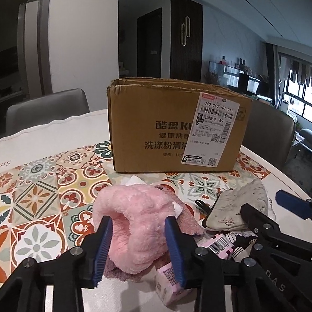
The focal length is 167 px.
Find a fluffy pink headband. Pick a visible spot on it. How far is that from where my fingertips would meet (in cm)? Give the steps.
Where the fingertips would meet: pixel (138, 221), depth ≈ 13.1 cm
Fluffy pink headband: pixel (138, 224), depth ≈ 11.4 cm
Forward = object depth - fingertip depth = 11.4 - 13.1 = -1.7 cm
Right of the fingertips ≈ 0.0 cm
Down from the fingertips ≈ -0.2 cm
Straight-line distance = √(forward² + right² + down²) = √((-1.7)² + 0.0² + (-0.2)²) = 1.7 cm
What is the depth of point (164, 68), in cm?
227.9
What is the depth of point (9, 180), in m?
0.28
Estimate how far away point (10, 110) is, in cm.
49.4
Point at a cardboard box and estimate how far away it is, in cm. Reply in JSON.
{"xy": [176, 129], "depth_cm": 23.9}
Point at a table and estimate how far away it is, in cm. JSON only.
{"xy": [5, 145], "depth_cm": 42.3}
